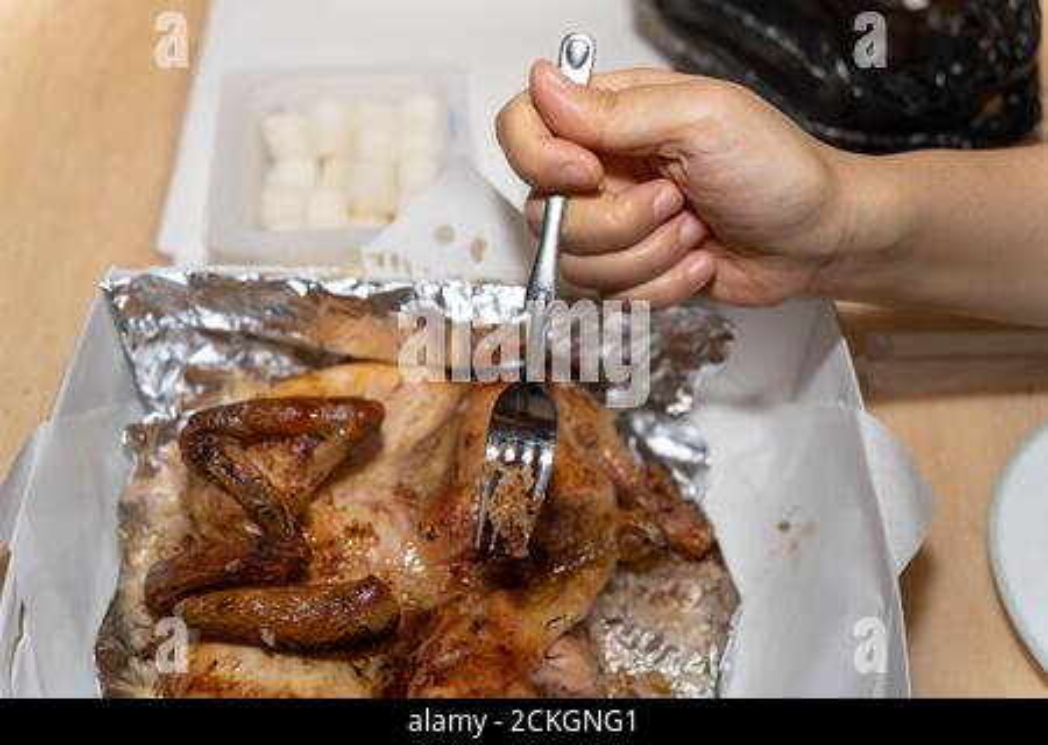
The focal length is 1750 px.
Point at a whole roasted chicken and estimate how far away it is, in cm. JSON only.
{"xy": [385, 545], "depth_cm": 61.7}
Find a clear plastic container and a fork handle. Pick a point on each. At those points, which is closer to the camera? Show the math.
Clear plastic container: at (252, 157), depth ≈ 76.8 cm
Fork handle: at (555, 208), depth ≈ 59.0 cm
Compare the depths: 59.0 < 76.8
Closer: fork handle
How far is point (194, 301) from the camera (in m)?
0.67
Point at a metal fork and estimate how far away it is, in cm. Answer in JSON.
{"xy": [532, 396], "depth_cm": 62.1}
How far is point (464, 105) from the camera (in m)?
0.78
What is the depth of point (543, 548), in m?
0.62
